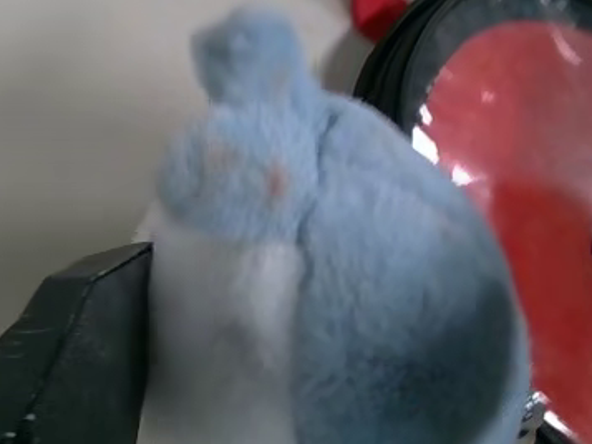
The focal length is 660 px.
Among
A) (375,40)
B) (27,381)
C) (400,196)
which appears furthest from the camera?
(375,40)

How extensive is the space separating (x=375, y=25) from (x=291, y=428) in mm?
142

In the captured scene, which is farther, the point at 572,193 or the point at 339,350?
the point at 572,193

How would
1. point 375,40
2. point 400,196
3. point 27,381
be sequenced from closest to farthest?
point 27,381 → point 400,196 → point 375,40

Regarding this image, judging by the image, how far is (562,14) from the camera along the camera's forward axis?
0.742ft

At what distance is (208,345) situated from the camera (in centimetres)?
8.6

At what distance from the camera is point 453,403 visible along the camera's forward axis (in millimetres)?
87

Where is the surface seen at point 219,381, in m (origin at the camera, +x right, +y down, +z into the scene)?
(-0.010, 0.020, 0.085)

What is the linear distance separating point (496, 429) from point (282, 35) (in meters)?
0.062

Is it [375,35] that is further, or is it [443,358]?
[375,35]

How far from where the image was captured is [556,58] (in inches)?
8.58

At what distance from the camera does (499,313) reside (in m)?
0.091

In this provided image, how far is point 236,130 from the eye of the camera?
8.5cm

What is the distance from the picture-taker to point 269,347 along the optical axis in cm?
8.1

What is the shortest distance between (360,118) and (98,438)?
0.173ft

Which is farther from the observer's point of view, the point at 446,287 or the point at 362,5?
the point at 362,5

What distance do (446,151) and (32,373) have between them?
140mm

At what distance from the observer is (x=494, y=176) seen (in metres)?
0.189

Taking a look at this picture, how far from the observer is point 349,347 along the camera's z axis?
0.081 m

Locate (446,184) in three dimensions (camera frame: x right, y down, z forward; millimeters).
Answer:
(22, -6, 96)

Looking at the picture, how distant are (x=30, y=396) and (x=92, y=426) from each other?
0.012m

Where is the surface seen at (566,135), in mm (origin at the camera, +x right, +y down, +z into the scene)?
(88, -28, 208)

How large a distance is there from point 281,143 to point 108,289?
0.028m
